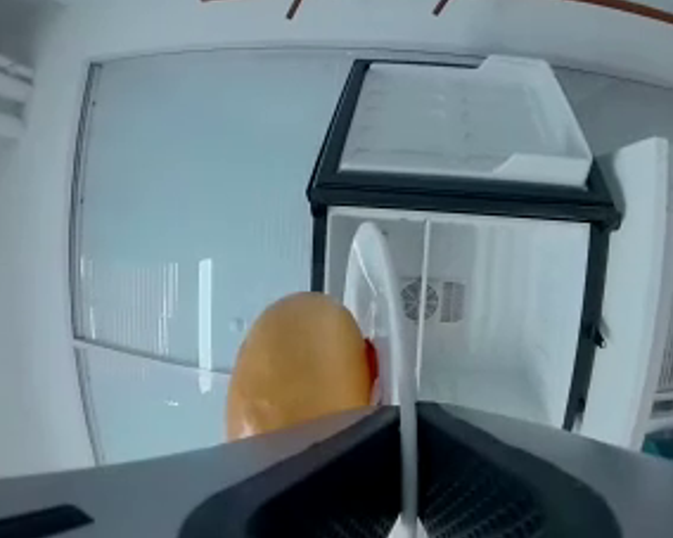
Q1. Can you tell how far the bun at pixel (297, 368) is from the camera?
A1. 13.7cm.

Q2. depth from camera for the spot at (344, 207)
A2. 53.1cm.

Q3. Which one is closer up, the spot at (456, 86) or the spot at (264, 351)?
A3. The spot at (264, 351).

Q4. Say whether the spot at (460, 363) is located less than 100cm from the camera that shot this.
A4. Yes.

